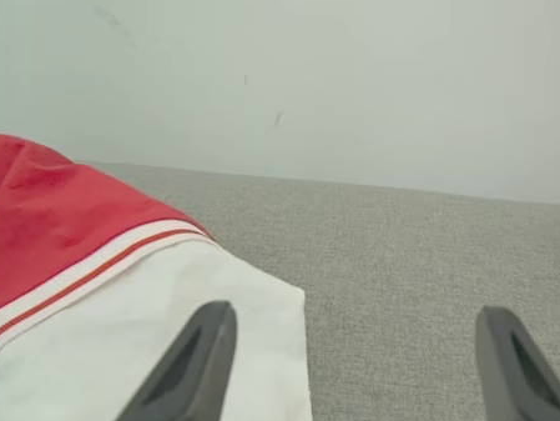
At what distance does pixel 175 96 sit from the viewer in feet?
2.178

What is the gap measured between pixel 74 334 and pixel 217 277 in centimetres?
5.5

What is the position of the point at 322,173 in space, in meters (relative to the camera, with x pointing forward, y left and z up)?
(0.665, -0.046, 0.040)

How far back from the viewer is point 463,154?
631mm

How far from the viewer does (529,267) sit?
0.336m

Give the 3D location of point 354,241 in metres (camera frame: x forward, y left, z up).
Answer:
(0.360, -0.044, -0.018)

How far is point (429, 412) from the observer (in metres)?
0.230

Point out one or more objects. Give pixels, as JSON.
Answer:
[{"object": "white sleeve", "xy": [127, 374]}]

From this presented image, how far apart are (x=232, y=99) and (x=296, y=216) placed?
0.292 m

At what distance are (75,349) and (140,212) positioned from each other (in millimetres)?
66

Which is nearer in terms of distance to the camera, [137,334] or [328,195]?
[137,334]

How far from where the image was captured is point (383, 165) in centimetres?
65.1

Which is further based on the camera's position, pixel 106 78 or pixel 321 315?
pixel 106 78

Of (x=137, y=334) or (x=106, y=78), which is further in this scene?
(x=106, y=78)

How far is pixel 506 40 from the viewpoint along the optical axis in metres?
0.585

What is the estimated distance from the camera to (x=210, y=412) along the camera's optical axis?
0.291 ft

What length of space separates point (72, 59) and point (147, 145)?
0.108m

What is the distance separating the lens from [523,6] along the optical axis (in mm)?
571
